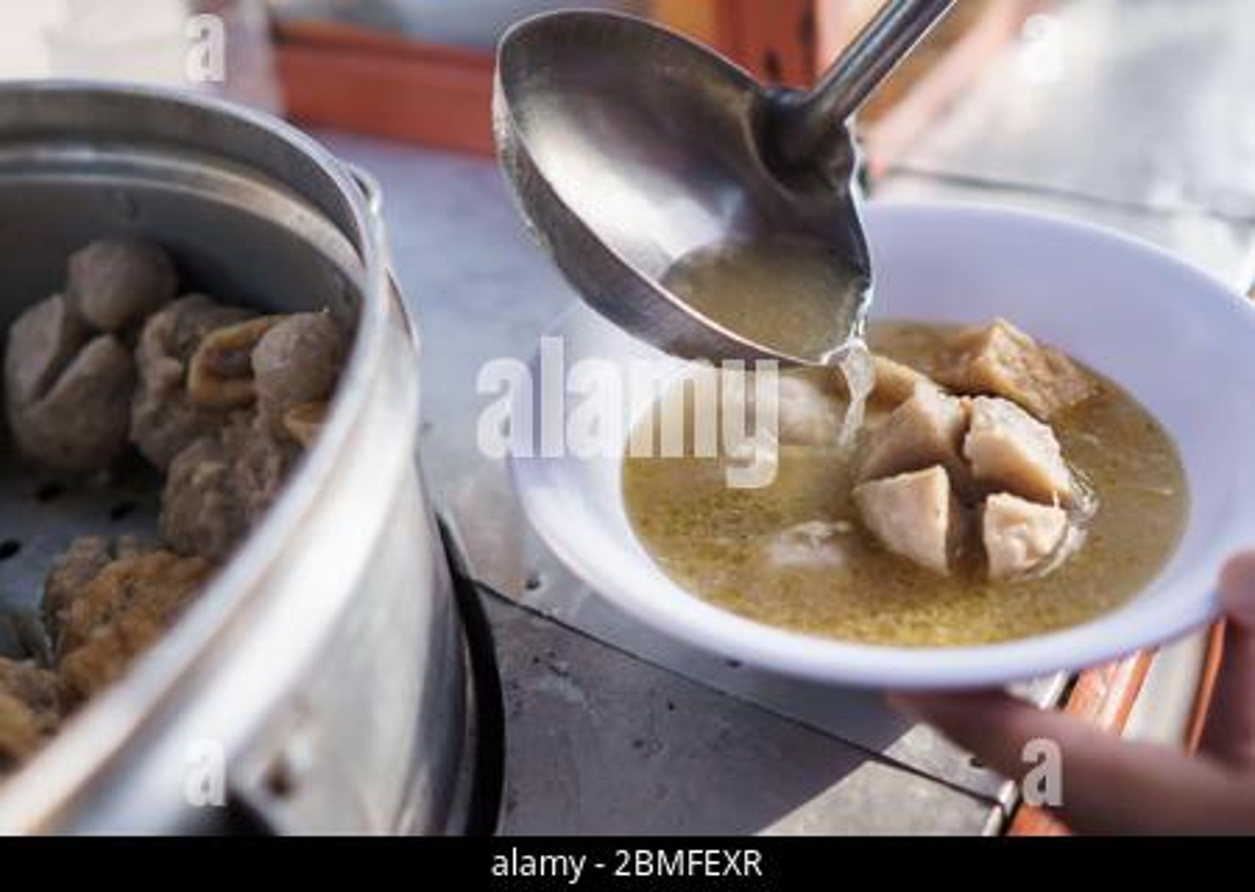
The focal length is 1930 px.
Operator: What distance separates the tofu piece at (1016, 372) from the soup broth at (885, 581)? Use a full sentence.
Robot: A straight line from the tofu piece at (1016, 372) to the soup broth at (885, 581) would be 7.8 centimeters long.
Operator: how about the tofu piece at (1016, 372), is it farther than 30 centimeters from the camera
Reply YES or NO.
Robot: YES
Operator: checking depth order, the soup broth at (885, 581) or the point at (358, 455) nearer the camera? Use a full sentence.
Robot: Between the soup broth at (885, 581) and the point at (358, 455), the one closer to the camera is the point at (358, 455).
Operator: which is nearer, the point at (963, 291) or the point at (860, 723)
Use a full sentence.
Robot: In this photo, of the point at (963, 291) and the point at (860, 723), the one closer to the camera is the point at (860, 723).
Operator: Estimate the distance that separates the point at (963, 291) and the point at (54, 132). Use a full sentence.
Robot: The distance from the point at (963, 291) to the point at (54, 132) is 25.5 centimeters.
